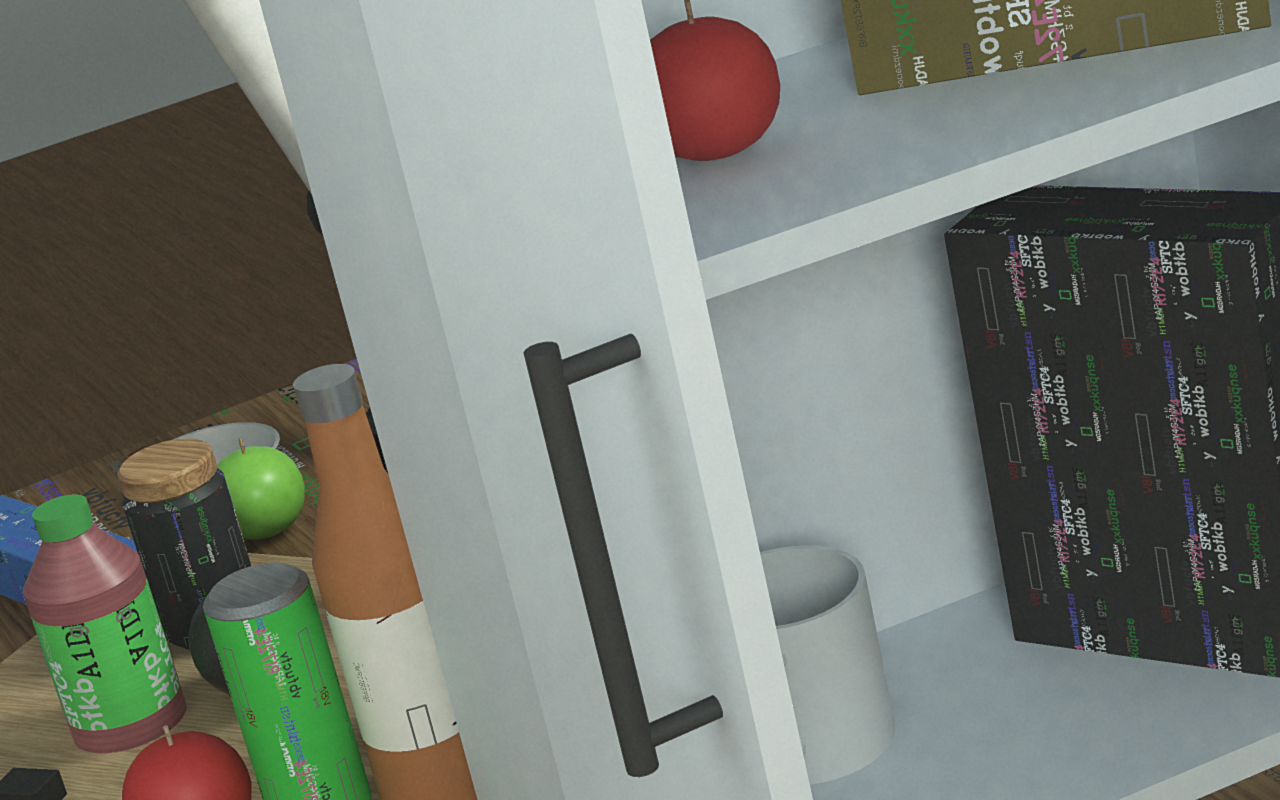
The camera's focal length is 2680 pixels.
I want to know how far the point at (429,768) is from the camera. Measure in m.
1.33 meters

I need to know: is the point at (1085,256) over 2 meters from the camera?
Nope

Which one's nearer, the point at (778,618) or the jar at (181,527)?
The point at (778,618)

